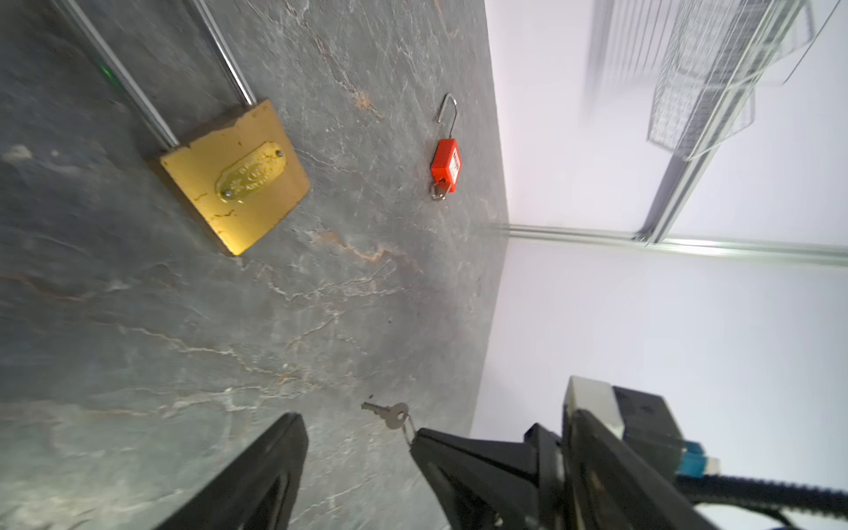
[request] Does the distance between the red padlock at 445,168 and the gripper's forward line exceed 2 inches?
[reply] No
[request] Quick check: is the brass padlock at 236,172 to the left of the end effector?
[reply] Yes
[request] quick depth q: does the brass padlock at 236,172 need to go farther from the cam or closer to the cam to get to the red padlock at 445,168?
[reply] Farther
